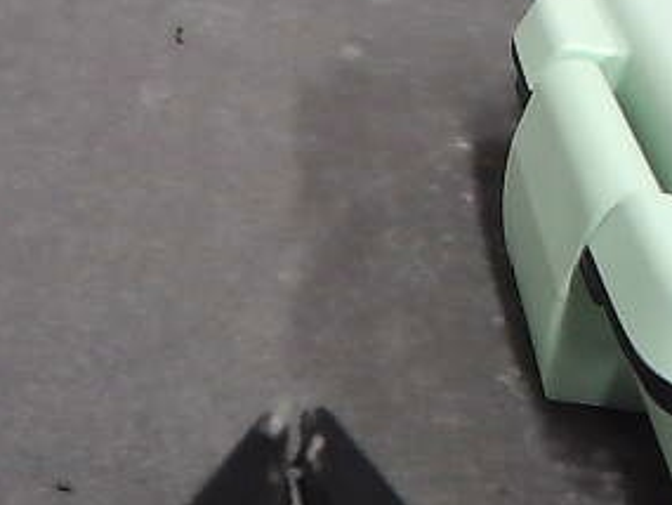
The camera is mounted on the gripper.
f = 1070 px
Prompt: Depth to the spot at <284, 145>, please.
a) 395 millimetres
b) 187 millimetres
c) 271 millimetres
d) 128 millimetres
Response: a

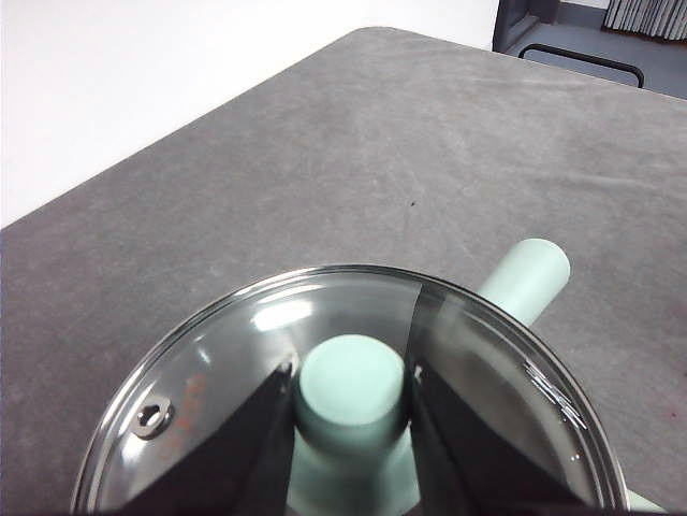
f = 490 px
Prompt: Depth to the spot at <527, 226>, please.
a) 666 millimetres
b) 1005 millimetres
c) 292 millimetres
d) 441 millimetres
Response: d

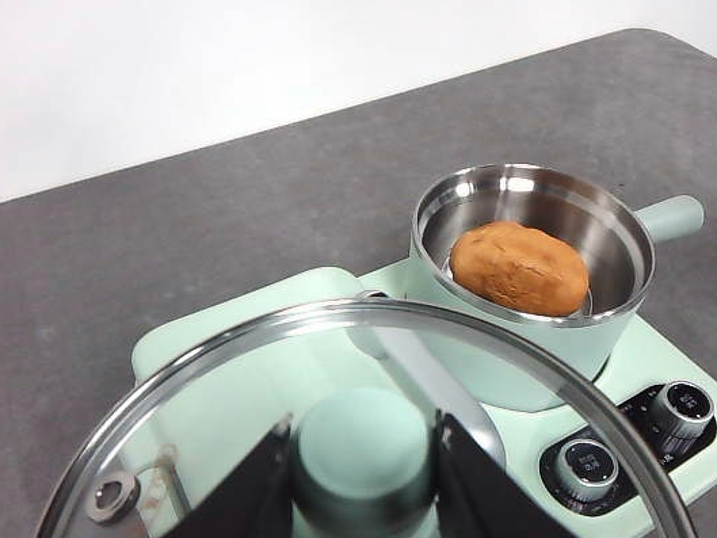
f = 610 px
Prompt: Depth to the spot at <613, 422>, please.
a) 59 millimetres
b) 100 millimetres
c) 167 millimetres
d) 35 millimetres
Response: c

